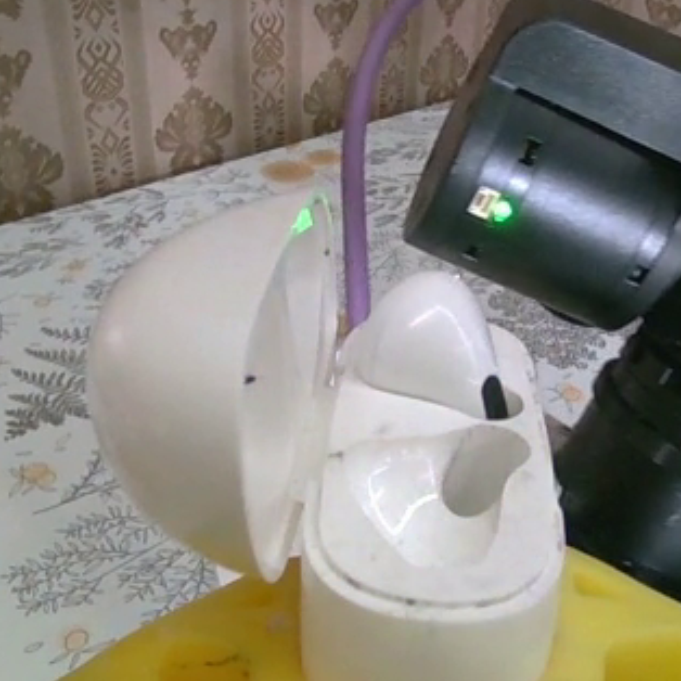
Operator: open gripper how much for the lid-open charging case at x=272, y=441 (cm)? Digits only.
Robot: 4.3
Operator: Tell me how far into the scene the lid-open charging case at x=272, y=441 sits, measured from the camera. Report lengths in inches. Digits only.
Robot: 2.6
